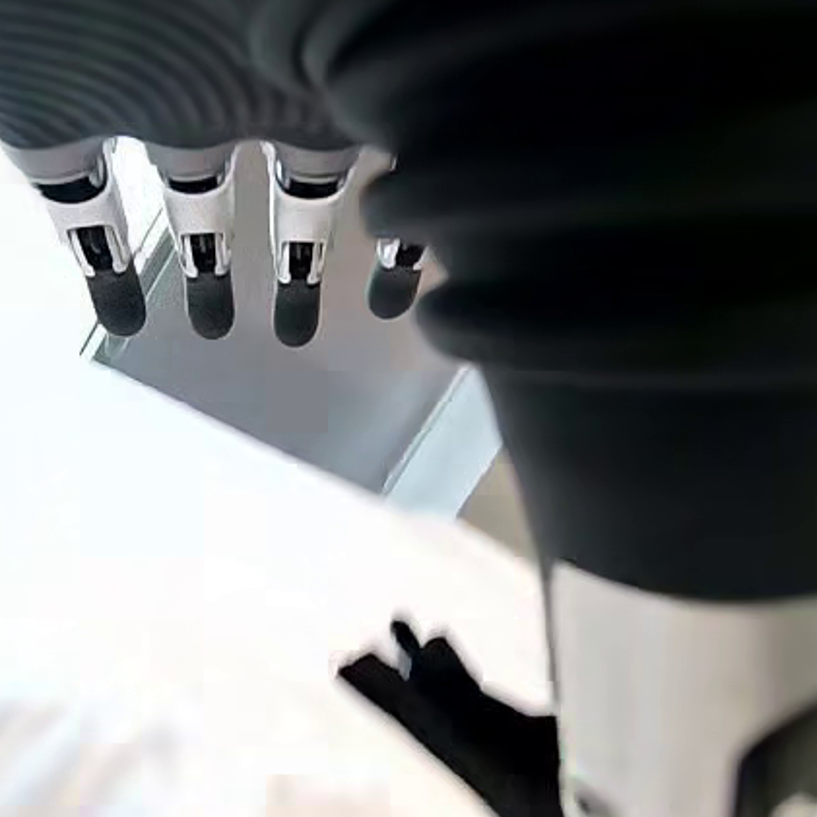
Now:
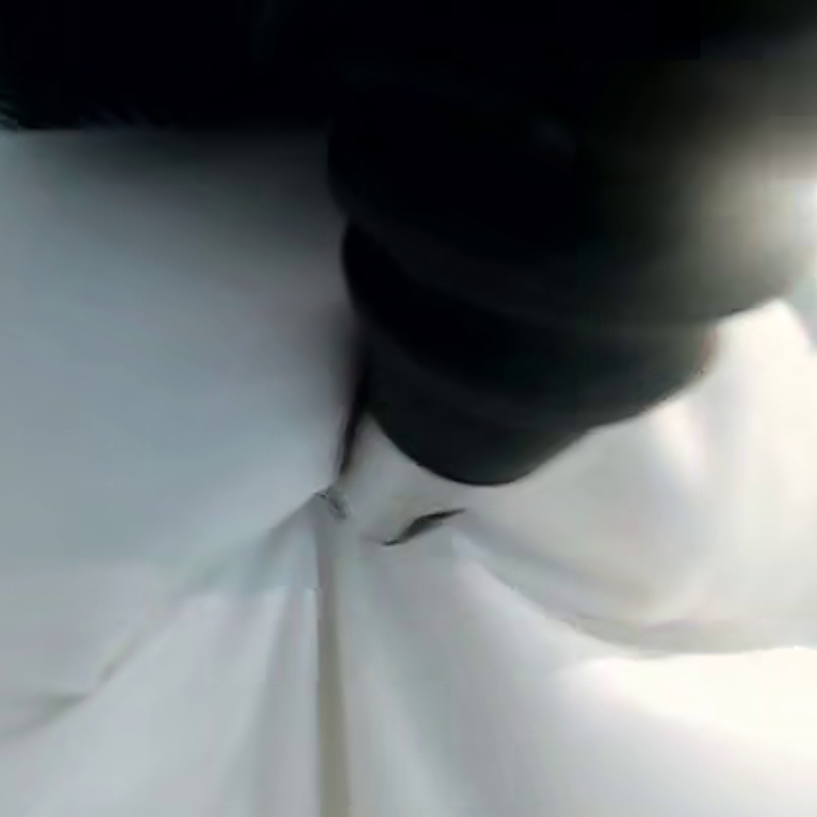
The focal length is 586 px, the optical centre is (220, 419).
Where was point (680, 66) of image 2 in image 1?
on the gripper
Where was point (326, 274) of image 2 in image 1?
moved
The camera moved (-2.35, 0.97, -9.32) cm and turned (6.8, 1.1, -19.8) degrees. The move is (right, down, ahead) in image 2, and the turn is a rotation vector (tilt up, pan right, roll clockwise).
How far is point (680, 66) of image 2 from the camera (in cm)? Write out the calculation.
Same point in image 1: it moves with the camera, so can't triangulate
Depth by eye ~ 4.6 cm
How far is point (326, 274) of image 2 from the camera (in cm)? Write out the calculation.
Same point in image 1: it moved, so can't triangulate
Depth by eye ~ 8.2 cm
